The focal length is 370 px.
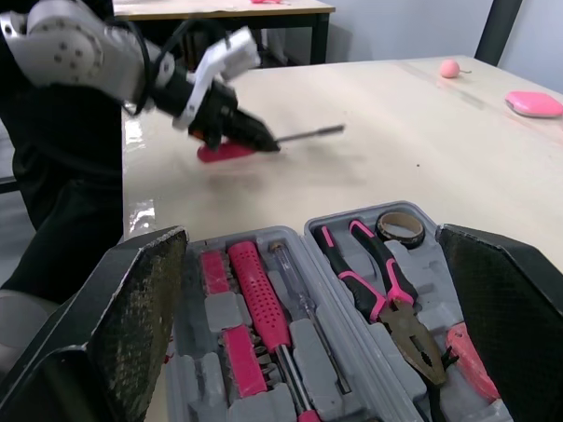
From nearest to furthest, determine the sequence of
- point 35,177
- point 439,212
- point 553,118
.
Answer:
point 439,212, point 553,118, point 35,177

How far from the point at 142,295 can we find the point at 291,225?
0.294 metres

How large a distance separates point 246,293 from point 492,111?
0.601 meters

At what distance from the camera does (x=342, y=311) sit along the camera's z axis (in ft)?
0.835

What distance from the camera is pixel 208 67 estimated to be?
0.345m

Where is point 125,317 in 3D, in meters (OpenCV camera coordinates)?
(-0.028, 0.019, 0.063)

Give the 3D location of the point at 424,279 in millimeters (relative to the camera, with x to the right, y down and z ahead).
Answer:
(113, 54, 288)

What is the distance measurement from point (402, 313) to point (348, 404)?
7.8 centimetres

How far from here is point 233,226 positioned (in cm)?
35.7

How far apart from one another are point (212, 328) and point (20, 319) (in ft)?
0.732

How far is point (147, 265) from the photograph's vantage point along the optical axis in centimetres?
7.3

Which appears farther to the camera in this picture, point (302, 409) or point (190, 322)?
point (190, 322)

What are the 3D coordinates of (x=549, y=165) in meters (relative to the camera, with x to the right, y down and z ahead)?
(0.367, -0.063, 0.497)

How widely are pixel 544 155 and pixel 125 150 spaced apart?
1.914 feet

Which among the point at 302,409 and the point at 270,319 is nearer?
the point at 302,409

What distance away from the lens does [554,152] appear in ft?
1.739

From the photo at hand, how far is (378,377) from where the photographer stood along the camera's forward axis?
0.219 metres

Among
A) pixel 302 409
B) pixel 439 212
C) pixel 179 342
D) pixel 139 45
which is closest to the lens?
pixel 302 409

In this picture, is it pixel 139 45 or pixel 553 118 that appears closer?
pixel 139 45

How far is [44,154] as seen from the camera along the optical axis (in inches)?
31.47

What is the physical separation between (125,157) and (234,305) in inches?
11.13

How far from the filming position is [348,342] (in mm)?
237

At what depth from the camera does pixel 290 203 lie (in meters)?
0.390
